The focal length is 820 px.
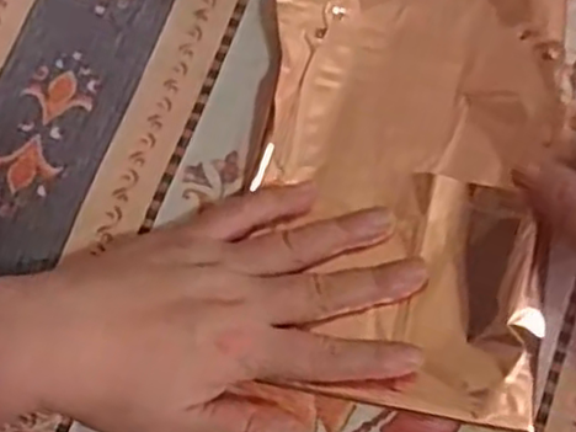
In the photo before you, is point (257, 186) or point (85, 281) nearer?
point (85, 281)

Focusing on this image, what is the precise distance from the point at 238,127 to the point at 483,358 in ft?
0.50

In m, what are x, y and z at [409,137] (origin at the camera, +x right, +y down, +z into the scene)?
(0.055, -0.035, 0.386)

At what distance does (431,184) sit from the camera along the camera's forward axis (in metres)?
0.38

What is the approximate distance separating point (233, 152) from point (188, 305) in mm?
88

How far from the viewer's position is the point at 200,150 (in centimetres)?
38.3

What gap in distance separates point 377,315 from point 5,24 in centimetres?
22.2

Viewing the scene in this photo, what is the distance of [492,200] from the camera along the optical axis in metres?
0.37

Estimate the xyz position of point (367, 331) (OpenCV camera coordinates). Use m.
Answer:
(0.034, 0.051, 0.356)

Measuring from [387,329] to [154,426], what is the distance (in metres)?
0.11

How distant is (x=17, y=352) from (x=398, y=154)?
0.19 m

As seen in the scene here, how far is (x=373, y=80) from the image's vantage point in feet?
1.29

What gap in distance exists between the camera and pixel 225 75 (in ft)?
1.30

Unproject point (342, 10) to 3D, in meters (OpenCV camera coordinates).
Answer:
(0.025, -0.094, 0.396)

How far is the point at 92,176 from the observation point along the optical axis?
0.38 meters

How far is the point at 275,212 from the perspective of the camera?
36.9 centimetres

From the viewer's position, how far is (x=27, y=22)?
0.40 meters

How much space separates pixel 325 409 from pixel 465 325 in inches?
2.80

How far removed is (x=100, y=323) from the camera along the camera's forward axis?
0.31 metres

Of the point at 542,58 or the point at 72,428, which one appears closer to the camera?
the point at 72,428
